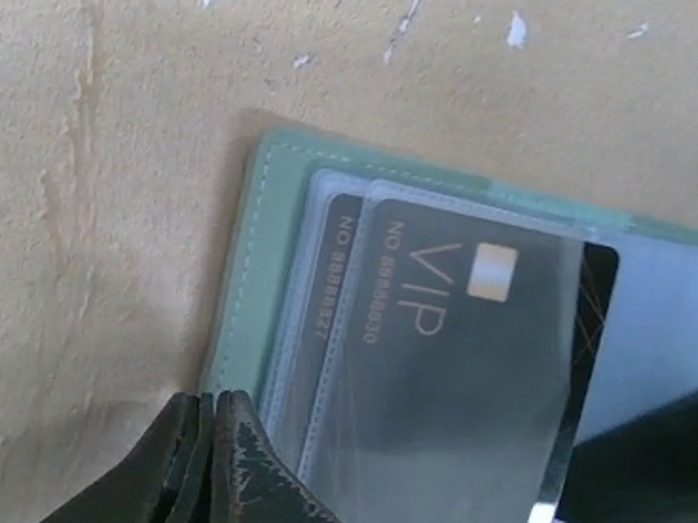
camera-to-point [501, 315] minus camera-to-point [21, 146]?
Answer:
3.9 centimetres
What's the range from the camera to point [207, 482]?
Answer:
9.7 centimetres
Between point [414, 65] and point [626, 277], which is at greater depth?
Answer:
point [626, 277]
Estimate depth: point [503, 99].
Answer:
18.7 centimetres
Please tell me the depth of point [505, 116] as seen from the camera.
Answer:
18.8 centimetres
